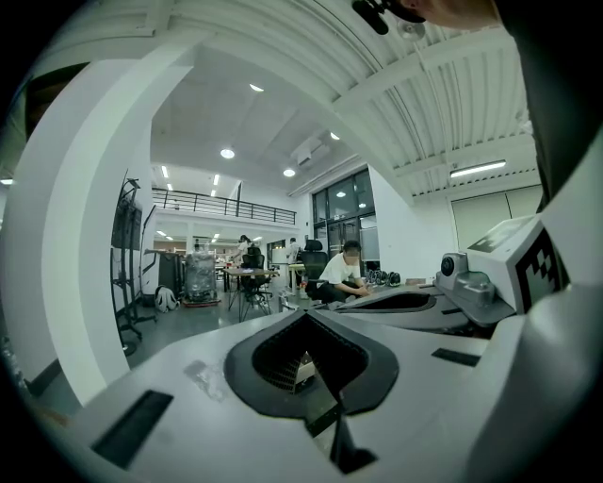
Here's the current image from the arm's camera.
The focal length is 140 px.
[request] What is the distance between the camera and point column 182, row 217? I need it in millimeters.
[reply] 4332 millimeters
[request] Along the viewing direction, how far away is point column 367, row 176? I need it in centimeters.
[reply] 532.1 centimeters
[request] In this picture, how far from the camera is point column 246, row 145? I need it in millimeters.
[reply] 4851 millimeters
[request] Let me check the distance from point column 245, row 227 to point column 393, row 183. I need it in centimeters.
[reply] 556.1 centimeters
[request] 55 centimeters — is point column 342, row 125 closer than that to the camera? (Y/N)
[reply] N
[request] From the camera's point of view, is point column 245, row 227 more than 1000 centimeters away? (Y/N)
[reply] N
